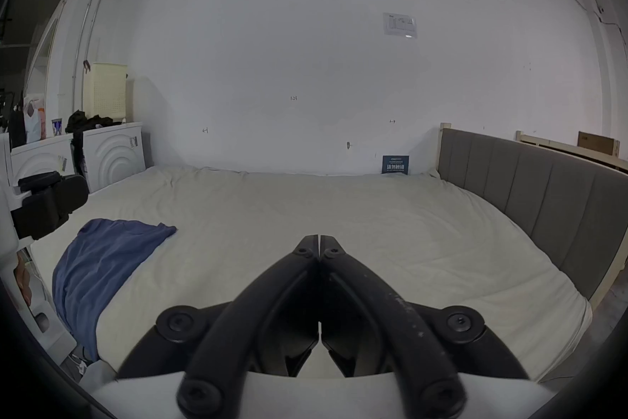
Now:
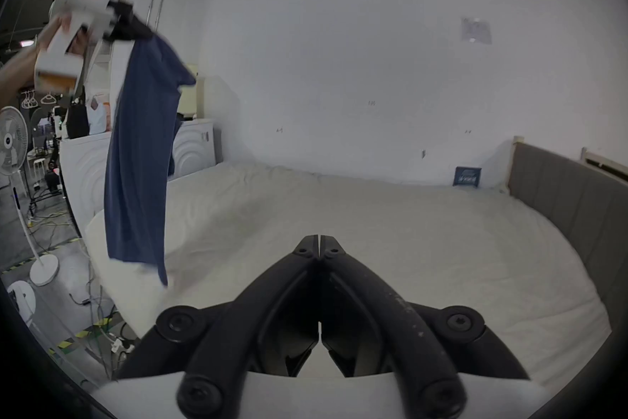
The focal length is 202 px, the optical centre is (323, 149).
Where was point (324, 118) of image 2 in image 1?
[248, 115]
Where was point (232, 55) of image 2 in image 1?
[161, 54]
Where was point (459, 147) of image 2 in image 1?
[384, 137]
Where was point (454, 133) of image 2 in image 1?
[378, 123]
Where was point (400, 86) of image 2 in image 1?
[322, 80]
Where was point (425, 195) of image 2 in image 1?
[351, 185]
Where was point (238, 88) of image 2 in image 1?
[165, 89]
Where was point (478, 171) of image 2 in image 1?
[406, 158]
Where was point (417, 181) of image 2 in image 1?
[345, 173]
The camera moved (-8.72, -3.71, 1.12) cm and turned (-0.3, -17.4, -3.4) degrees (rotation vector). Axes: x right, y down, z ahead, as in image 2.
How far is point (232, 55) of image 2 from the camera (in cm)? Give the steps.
Match in image 1: (161, 54)
Lens distortion: too large to triangulate
Depth ≈ 149.2 cm
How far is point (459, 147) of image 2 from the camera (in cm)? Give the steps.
Match in image 1: (384, 137)
Lens distortion: too large to triangulate
Depth ≈ 104.8 cm
